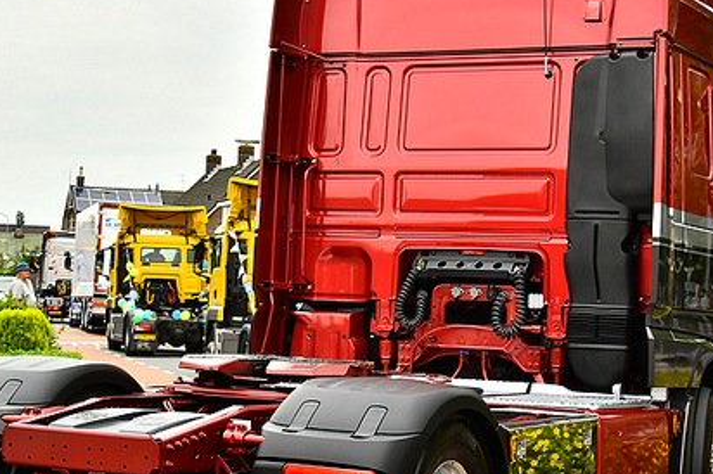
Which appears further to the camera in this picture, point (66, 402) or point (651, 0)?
point (651, 0)

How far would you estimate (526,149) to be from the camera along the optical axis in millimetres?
6930

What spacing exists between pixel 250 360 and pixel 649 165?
238 cm

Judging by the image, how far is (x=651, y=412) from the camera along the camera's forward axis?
644cm

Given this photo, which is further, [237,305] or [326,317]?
[237,305]

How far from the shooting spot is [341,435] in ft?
13.2

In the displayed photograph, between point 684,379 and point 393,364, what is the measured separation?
1.57m

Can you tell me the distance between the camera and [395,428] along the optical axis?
4.03 meters

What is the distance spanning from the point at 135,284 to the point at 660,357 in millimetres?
23706

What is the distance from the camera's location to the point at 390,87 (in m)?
7.29

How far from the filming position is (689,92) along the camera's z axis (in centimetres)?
707

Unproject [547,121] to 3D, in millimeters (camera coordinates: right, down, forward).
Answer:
(1054, -635, 6937)

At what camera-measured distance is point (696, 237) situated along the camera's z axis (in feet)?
23.2

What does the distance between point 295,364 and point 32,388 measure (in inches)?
49.7

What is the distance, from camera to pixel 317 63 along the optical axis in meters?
7.44

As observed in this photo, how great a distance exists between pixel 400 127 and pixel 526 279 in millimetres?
1163

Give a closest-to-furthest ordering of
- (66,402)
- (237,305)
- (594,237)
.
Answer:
(66,402) → (594,237) → (237,305)

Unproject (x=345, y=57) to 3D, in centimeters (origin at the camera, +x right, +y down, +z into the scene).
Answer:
(-7, -106, 739)

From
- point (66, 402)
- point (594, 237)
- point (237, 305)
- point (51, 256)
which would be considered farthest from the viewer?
point (51, 256)

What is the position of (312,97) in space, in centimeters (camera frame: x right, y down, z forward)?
(-26, -82, 741)

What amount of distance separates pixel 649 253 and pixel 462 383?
1.56m

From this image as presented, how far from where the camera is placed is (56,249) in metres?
53.2
